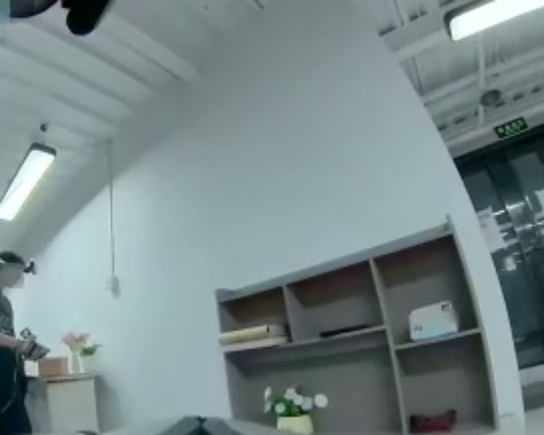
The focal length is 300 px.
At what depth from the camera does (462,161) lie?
11.945 ft

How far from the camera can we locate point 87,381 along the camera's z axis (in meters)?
1.36

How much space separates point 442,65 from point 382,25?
738 mm

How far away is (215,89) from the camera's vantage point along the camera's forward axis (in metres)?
1.81

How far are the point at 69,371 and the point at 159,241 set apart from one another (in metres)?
0.96

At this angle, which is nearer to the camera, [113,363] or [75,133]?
[113,363]

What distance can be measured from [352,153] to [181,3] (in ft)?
4.51

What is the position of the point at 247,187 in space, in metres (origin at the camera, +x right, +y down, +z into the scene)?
(-0.114, -0.148, 1.488)

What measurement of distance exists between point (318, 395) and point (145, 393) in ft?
3.55

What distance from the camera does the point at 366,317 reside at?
1.03 meters

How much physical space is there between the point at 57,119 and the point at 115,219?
995 millimetres

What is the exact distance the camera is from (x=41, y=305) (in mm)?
2504

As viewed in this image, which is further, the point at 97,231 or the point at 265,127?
the point at 97,231

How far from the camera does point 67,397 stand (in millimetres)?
1237

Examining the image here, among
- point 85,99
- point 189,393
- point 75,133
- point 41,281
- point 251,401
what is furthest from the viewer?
point 41,281

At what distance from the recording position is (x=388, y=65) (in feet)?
4.16

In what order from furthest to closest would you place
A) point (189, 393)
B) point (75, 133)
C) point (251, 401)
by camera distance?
point (75, 133) > point (189, 393) > point (251, 401)

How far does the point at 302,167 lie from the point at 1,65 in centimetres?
206.6

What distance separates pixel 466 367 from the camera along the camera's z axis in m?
0.83

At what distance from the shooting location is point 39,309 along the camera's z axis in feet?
8.25

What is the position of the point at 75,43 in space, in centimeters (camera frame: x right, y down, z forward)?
(-118.7, -118.9, 161.7)

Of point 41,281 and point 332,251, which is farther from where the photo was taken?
point 41,281

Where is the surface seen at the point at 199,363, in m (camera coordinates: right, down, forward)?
(-0.342, 0.722, 1.353)
